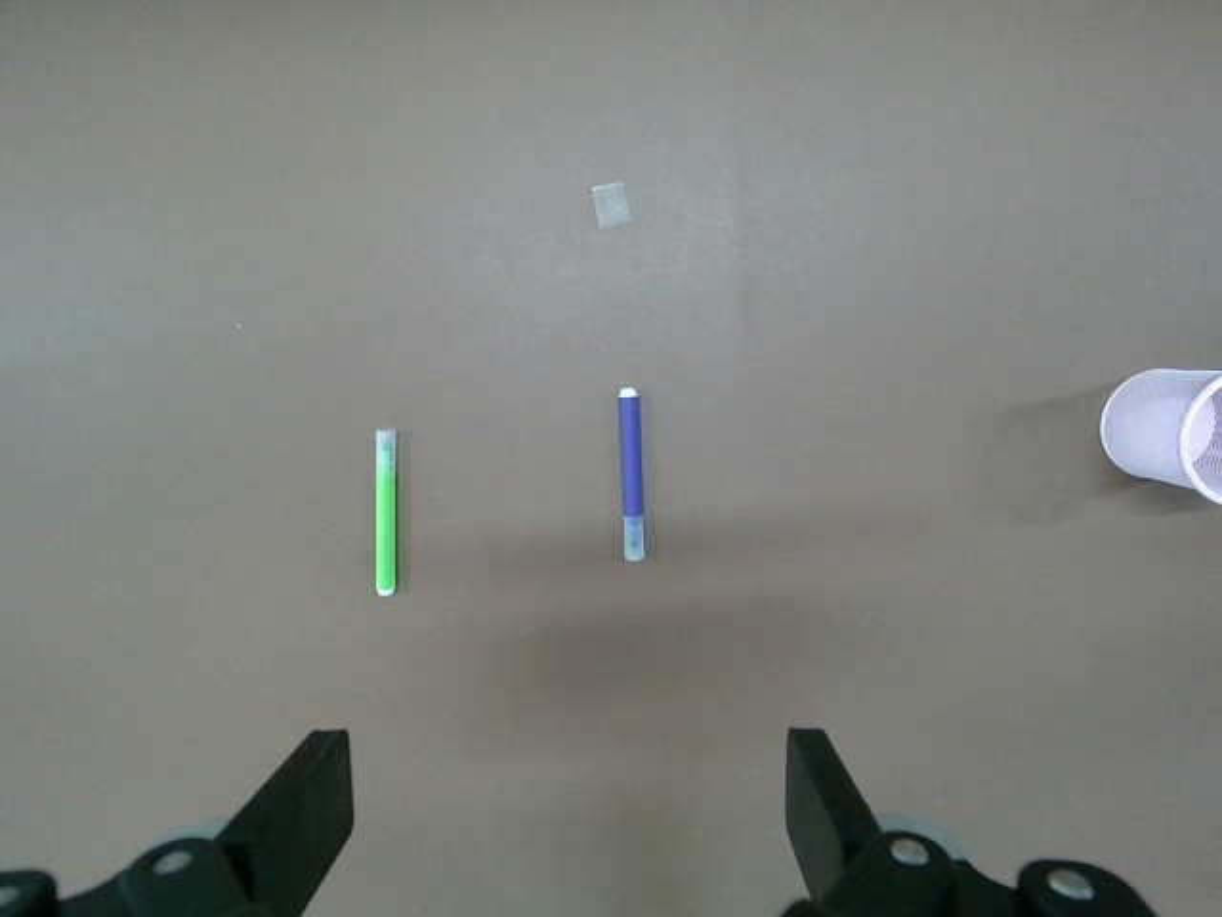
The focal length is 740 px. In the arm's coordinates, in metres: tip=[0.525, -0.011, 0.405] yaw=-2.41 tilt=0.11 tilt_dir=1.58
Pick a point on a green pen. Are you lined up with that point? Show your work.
Green pen: pixel (384, 444)
Spot straight below the gripper: (640, 459)
Offset right in the picture ~ -0.198 m
Offset up in the picture ~ 0.014 m
Picture right, in the arm's axes = (cos(yaw), sin(yaw)) = (cos(-2.41), sin(-2.41)) = (-0.744, -0.668)
Picture up, in the arm's axes = (-sin(yaw), cos(yaw)) = (0.668, -0.744)
Move = offset right * picture right + offset up * picture up = -0.198 * (-0.744, -0.668) + 0.014 * (0.668, -0.744) = (0.157, 0.122) m
New position = tip + move = (0.525, -0.011) + (0.157, 0.122) = (0.682, 0.111) m
Distance to move = sqrt(0.157**2 + 0.122**2) = 0.199 m
Lined up (within 0.02 m)? 0.199 >= 0.02, so no
